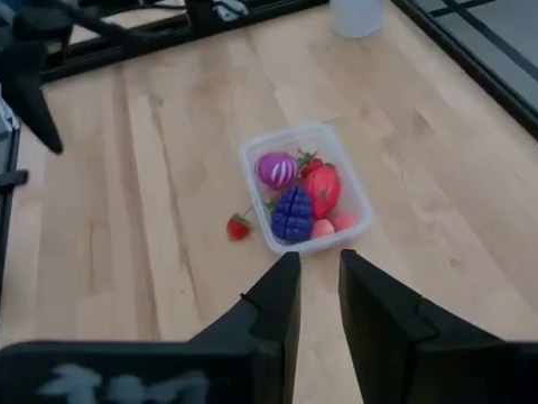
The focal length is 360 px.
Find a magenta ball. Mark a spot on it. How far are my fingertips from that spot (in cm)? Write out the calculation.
Where the fingertips would meet: pixel (317, 266), depth ≈ 10.9 cm
Magenta ball: pixel (277, 170), depth ≈ 44.4 cm
Forward = object depth - fingertip depth = 44.4 - 10.9 = 33.5 cm
Right of the fingertips ≈ -1.6 cm
Down from the fingertips ≈ -6.2 cm
Total distance = sqrt(forward^2 + right^2 + down^2) = sqrt(33.5^2 + (-1.6)^2 + (-6.2)^2) = 34.1 cm
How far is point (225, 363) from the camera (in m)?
0.034
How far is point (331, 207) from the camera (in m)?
0.426
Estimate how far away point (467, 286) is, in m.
0.389
